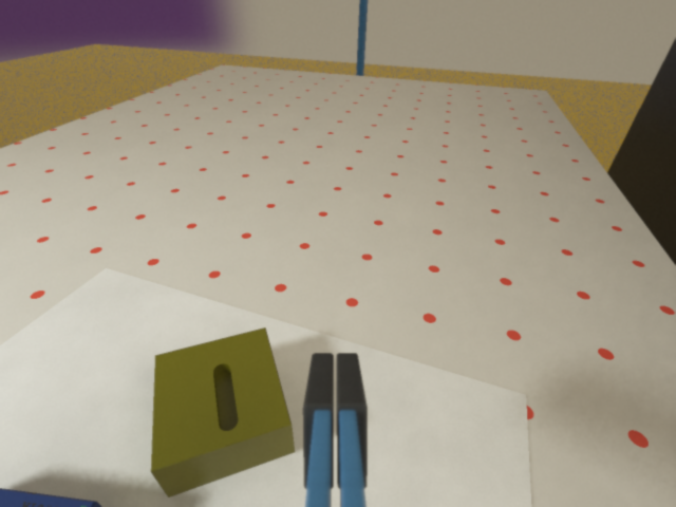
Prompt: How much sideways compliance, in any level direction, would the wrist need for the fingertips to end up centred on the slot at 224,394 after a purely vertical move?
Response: approximately 6.2 centimetres

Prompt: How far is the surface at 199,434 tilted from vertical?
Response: approximately 90°

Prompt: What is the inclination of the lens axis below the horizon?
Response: approximately 38°

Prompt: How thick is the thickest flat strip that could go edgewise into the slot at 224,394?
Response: approximately 0.9 centimetres

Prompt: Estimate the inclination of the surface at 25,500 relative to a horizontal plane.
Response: approximately 0°

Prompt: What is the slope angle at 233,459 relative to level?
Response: approximately 90°

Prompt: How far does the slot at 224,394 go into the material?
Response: approximately 0.7 centimetres

